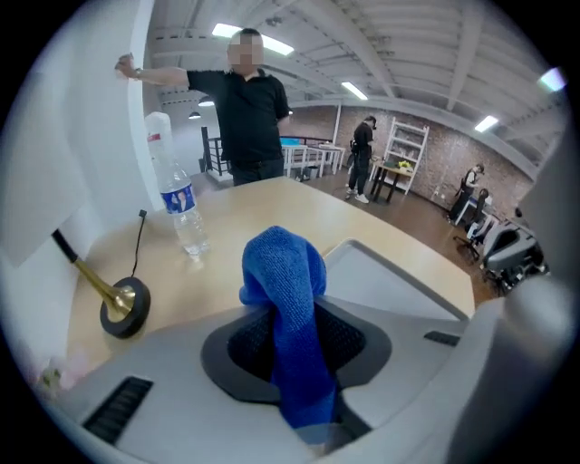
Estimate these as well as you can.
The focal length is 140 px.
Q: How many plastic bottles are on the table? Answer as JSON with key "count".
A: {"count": 1}
Q: Along the viewing direction, how far away is the spot at pixel 292,171?
A: roughly 137 inches
Q: How far into the scene is the blue cloth seen at 285,308, counting from the camera?
A: roughly 3 inches
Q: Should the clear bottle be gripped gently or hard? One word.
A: Gently
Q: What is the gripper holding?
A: A blue cloth
Q: whether the spot at pixel 229,198 is farther from the viewer than the spot at pixel 276,294
Return a boolean.
A: true
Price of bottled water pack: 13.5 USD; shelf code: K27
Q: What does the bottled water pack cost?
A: 13.5 USD
Q: Which is closer: the spot at pixel 263,291, the spot at pixel 355,250?
A: the spot at pixel 263,291
